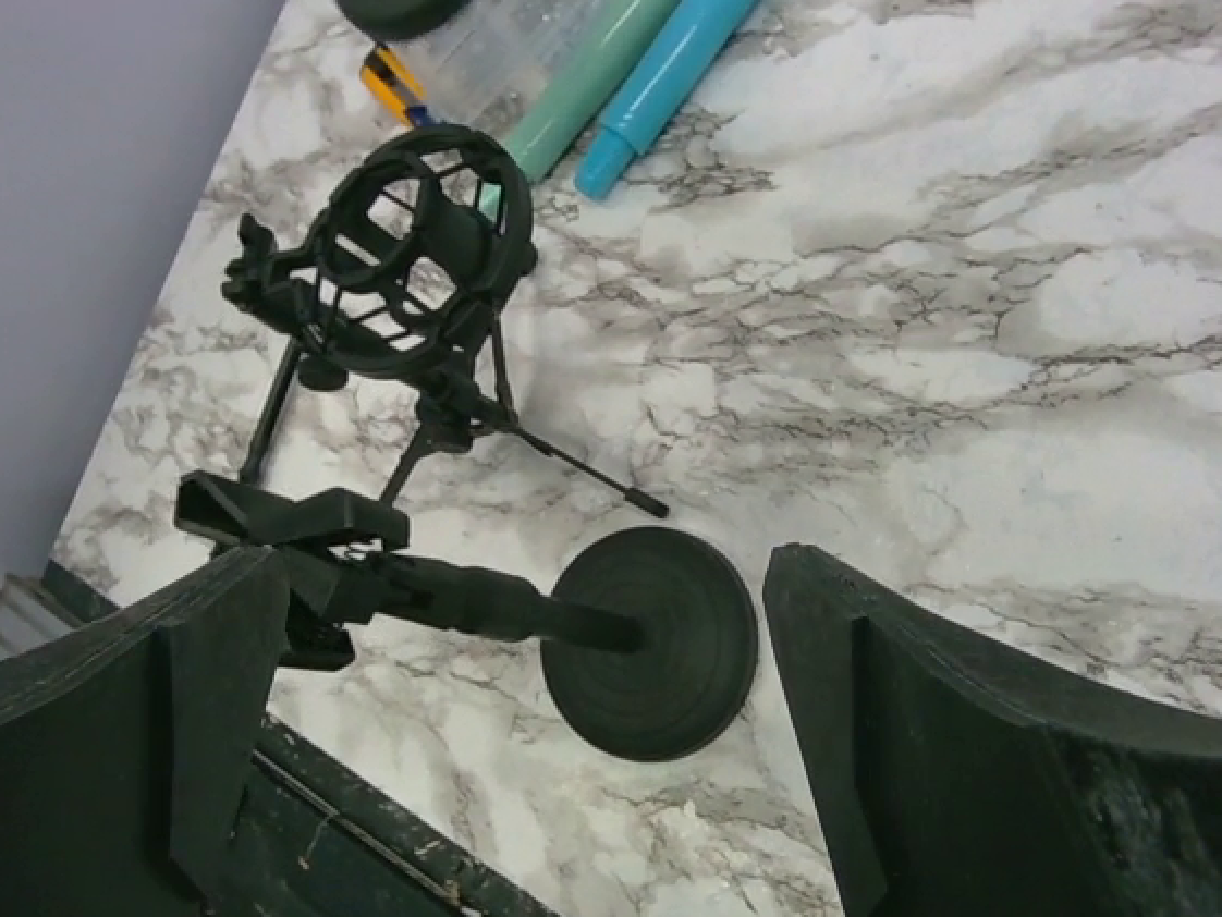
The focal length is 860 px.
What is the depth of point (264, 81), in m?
0.767
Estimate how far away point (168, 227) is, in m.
0.793
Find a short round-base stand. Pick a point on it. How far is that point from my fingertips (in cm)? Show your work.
Where the fingertips would meet: pixel (524, 566), depth ≈ 14.9 cm
Short round-base stand: pixel (656, 700), depth ≈ 38.7 cm
Forward = object depth - fingertip depth = 38.7 - 14.9 = 23.8 cm
Right of the fingertips ≈ 5.0 cm
Down from the fingertips ≈ 9.2 cm
Straight-line distance = √(forward² + right² + down²) = √(23.8² + 5.0² + 9.2²) = 26.0 cm
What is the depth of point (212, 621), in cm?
11.6
